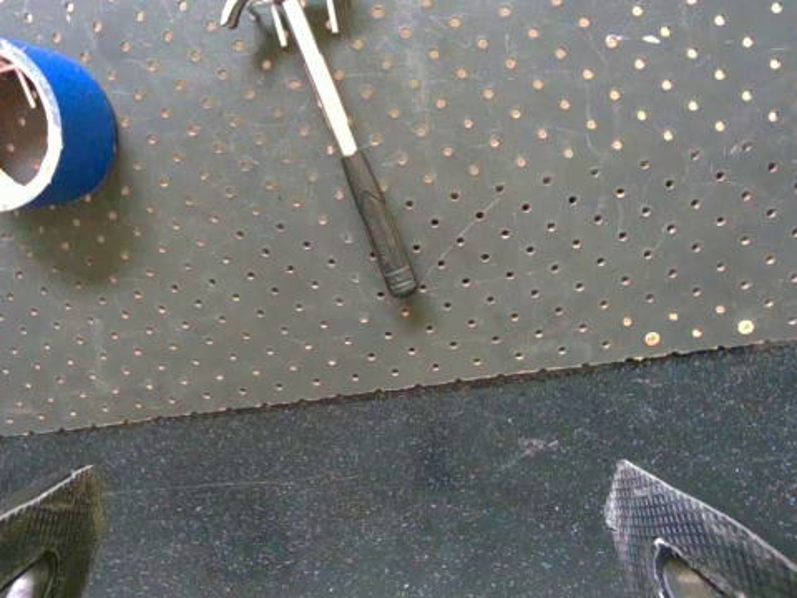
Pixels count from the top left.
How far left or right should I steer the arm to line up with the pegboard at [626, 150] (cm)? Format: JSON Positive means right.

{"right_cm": 14.0}

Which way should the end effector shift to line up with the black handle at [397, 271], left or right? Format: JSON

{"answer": "right"}

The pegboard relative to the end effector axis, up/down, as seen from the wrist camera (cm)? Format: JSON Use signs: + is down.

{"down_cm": -0.9}

